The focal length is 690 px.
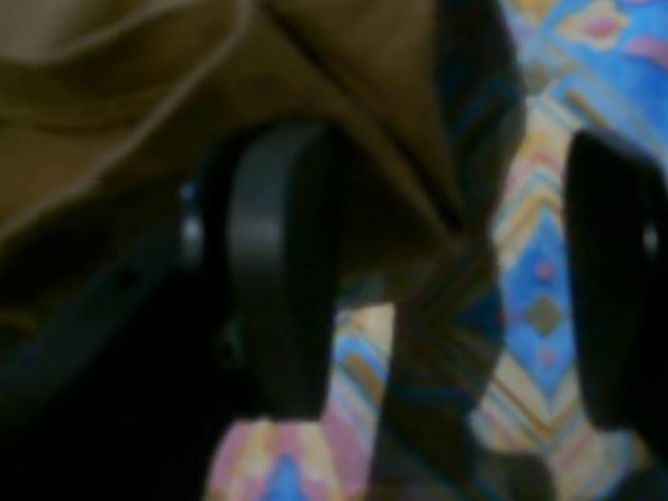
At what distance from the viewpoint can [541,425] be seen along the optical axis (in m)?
0.15

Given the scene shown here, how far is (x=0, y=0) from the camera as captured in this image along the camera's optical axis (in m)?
0.16

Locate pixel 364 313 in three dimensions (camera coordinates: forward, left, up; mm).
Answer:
(160, -8, -14)

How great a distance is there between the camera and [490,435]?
0.15 m

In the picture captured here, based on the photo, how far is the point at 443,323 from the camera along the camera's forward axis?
0.16 meters

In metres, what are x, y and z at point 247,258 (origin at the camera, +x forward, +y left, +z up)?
(0.086, 0.010, -0.001)

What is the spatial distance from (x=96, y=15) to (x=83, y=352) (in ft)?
0.33

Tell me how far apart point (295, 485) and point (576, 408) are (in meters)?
0.07

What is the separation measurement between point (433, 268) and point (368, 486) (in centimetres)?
5.2

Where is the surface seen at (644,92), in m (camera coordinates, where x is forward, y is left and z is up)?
(0.146, -0.070, 0.036)

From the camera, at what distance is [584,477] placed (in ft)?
0.49

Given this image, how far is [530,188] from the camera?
5.97 inches

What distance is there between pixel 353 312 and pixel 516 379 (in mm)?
40

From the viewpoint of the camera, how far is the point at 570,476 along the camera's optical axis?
149 mm

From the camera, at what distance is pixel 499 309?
0.15 metres

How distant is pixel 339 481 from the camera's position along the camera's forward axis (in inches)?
6.33

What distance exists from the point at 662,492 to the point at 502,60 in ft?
0.34
